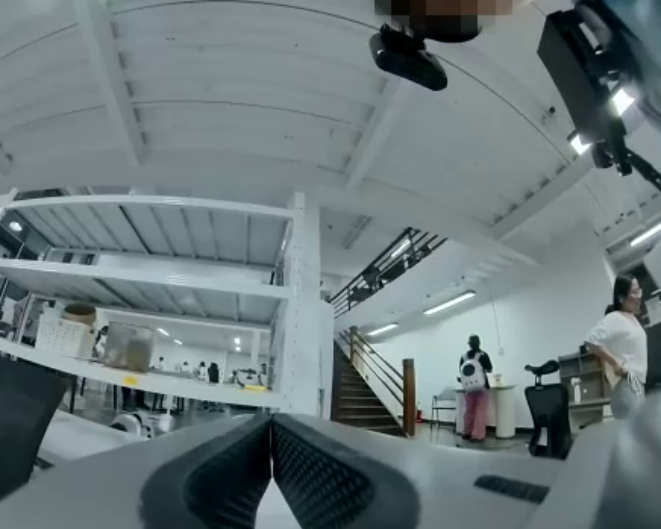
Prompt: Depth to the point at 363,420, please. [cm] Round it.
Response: 314 cm

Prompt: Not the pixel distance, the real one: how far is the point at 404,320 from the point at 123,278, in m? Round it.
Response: 5.55 m

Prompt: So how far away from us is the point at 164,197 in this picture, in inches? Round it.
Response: 36 in

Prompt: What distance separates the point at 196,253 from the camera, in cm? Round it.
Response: 136 cm

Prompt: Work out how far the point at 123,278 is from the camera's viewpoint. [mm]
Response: 678 mm

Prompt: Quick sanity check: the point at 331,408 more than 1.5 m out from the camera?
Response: yes

